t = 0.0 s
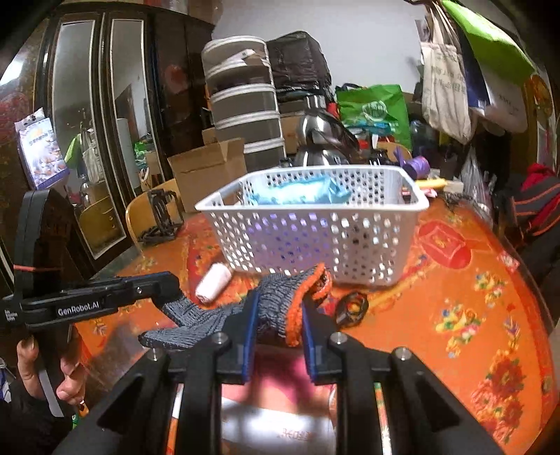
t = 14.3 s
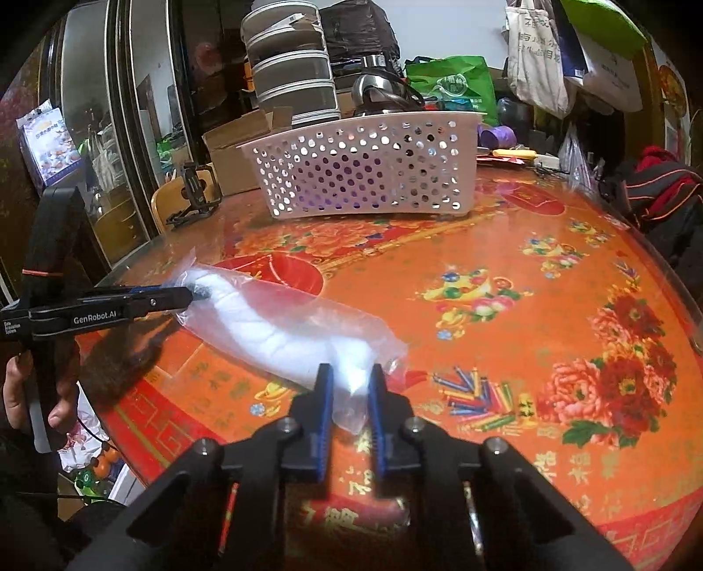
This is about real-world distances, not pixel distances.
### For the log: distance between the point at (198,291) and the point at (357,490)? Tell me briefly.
About 19.7cm apart.

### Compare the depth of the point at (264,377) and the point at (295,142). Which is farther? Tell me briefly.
The more distant is the point at (295,142).

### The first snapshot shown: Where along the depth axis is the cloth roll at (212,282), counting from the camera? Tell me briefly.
The depth is 29.4cm.

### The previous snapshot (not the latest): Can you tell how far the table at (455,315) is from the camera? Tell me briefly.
Depth: 18.6cm.

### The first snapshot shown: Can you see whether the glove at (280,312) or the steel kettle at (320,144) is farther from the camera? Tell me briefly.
Looks like the steel kettle.

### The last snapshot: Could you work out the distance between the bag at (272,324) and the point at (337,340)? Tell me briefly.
Roughly 4.7cm in a straight line.

